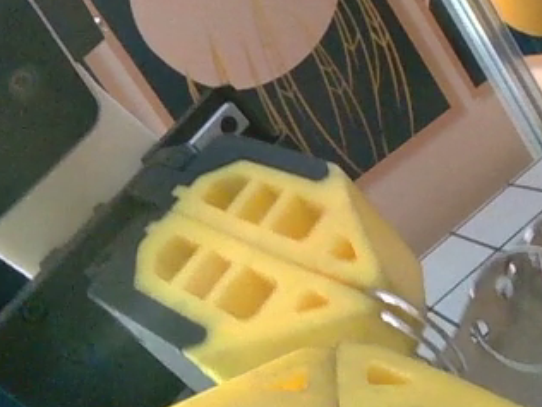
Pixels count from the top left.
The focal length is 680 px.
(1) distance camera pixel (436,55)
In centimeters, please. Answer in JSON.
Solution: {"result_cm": 85.9}
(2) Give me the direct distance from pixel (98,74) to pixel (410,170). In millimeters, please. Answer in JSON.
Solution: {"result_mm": 403}
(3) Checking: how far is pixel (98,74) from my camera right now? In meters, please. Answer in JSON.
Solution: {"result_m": 0.766}
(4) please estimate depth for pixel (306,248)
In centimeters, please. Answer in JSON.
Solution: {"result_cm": 13.6}
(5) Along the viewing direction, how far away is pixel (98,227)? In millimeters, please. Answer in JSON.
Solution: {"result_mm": 171}
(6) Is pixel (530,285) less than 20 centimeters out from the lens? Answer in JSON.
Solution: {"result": true}
